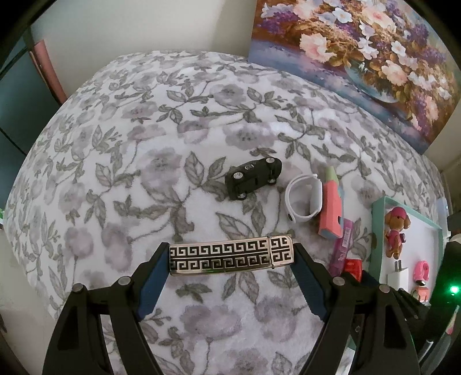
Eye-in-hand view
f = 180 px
- Depth of the white watch from the viewer? In inches, please.
- 7.8 inches
- To pick up the gold patterned bar at (250,254), how wide is it across? In inches, please.
- 0.8 inches
- Tell me the width of the black toy car in the real world. In inches, please.
- 1.3 inches
- What's the camera depth reading for the flowered blanket at (125,171)? In inches, please.
- 8.5 inches
